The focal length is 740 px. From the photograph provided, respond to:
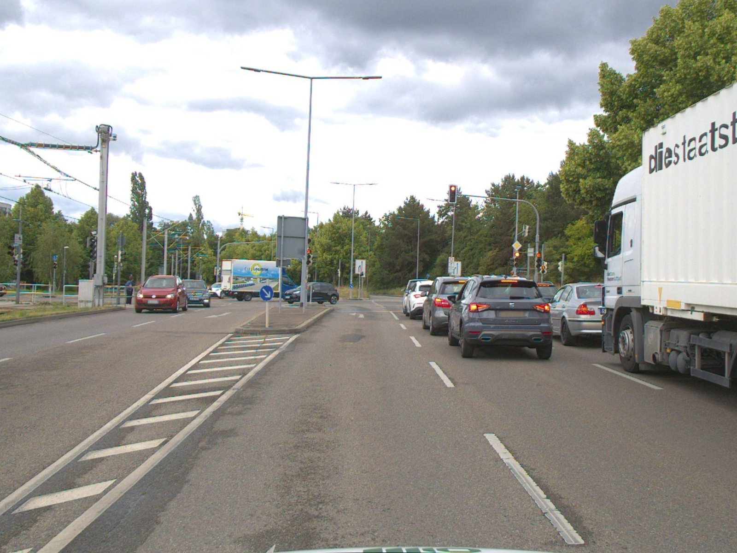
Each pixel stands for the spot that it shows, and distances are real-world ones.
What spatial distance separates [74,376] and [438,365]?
19.2 feet

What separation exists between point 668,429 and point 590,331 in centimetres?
910

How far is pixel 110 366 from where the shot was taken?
1229 cm

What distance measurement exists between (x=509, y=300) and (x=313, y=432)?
7.09m

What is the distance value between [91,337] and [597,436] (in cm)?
1422

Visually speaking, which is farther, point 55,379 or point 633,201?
point 633,201

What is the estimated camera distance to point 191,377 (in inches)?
439

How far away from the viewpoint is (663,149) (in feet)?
35.2

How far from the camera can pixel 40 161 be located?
3435 cm

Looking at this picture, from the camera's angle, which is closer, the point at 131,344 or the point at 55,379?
the point at 55,379

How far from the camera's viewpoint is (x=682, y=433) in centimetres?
742

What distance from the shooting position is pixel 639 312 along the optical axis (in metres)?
11.8

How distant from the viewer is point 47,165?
3445cm

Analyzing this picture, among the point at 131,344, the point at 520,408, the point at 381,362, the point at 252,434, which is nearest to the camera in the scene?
the point at 252,434

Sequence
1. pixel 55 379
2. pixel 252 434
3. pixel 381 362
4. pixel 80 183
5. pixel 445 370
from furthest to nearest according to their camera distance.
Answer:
pixel 80 183 → pixel 381 362 → pixel 445 370 → pixel 55 379 → pixel 252 434

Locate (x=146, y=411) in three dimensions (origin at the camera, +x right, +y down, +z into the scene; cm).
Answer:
(-247, 143, 833)

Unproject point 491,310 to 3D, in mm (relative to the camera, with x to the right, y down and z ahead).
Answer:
(2267, 596, 13693)

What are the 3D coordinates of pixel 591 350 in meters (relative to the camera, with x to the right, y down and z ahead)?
(4.87, 1.54, 16.15)

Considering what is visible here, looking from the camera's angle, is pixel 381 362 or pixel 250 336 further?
pixel 250 336

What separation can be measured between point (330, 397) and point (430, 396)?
1.28 metres

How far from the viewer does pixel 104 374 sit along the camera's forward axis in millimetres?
11288

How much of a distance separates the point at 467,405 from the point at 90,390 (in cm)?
492

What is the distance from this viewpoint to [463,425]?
25.4 feet
